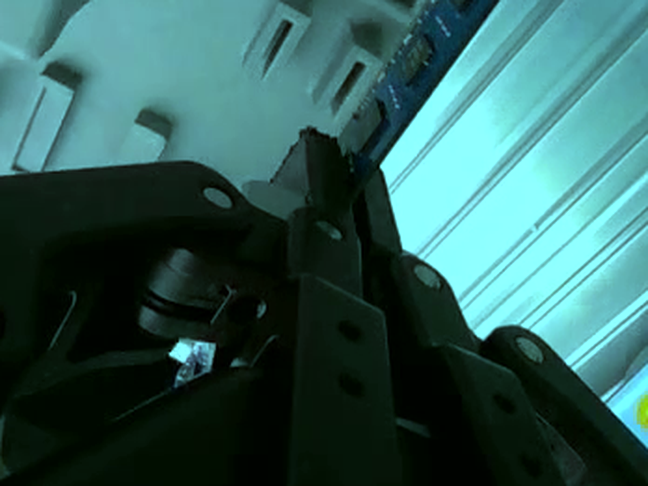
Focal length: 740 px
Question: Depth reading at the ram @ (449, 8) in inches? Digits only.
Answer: 6.0

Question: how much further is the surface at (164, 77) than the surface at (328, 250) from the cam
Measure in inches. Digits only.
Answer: 8.6

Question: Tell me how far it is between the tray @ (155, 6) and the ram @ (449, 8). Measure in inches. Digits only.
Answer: 8.1

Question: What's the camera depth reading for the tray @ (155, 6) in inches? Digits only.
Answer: 12.7

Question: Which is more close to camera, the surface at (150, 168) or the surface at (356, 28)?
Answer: surface at (150, 168)

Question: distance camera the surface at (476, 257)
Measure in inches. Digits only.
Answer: 15.8

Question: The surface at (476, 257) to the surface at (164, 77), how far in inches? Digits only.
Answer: 7.4

